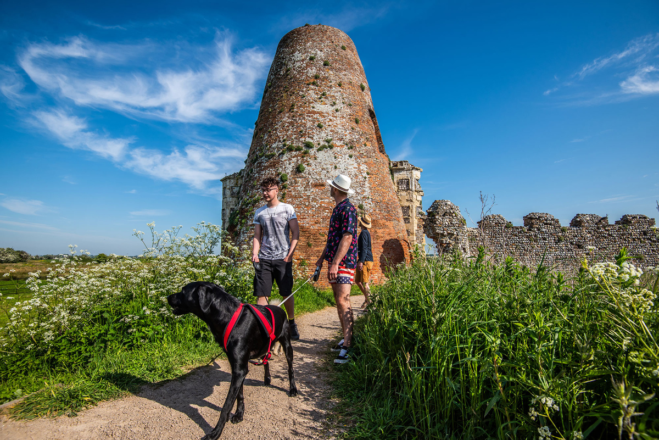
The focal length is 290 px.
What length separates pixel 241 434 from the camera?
2375mm

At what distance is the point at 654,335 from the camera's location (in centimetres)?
157

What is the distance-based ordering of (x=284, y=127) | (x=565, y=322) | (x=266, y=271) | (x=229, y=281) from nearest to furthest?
(x=565, y=322) < (x=266, y=271) < (x=229, y=281) < (x=284, y=127)

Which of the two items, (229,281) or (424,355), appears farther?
(229,281)

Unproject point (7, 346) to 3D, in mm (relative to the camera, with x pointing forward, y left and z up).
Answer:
(3410, 3793, -1494)

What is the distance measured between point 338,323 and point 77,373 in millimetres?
3881

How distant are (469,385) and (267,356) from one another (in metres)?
1.88

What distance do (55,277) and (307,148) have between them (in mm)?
6897

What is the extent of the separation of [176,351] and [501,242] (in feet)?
53.5

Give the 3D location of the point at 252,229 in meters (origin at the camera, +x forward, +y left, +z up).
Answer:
(9.09, 2.42, -0.29)

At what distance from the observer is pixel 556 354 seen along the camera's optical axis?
195 cm

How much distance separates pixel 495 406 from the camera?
1.78 m

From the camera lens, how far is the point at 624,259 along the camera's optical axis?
2143mm

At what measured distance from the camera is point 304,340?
4.67 metres

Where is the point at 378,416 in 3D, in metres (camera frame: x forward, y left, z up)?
(2.33, -0.39, -1.58)

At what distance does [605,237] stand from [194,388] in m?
19.7

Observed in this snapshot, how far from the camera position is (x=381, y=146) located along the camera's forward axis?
39.6ft

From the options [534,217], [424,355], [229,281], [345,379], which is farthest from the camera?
[534,217]

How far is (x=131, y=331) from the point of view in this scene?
3.88 meters

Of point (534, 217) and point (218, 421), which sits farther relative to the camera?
point (534, 217)

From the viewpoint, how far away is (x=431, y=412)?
2217mm

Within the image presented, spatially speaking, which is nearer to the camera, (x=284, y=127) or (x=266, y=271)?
(x=266, y=271)

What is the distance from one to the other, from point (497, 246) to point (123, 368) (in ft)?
50.0
